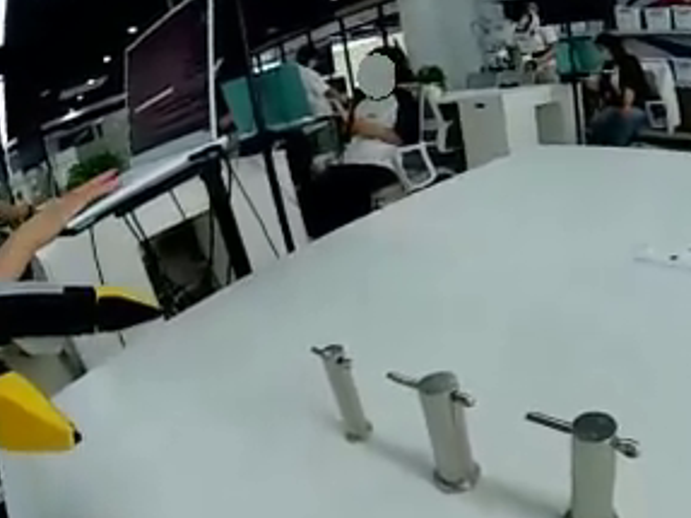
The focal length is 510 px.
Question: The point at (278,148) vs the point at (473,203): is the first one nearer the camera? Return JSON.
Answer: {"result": false}

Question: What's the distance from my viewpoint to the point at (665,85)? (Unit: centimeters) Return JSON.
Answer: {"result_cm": 407.1}

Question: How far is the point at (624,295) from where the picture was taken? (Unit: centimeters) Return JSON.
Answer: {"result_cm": 39.1}

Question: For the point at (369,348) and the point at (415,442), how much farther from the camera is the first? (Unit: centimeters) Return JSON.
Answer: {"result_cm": 12.2}

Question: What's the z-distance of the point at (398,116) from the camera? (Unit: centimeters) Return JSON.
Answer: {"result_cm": 272.5}

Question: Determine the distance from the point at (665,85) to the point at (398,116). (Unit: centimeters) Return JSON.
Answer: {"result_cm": 318.9}

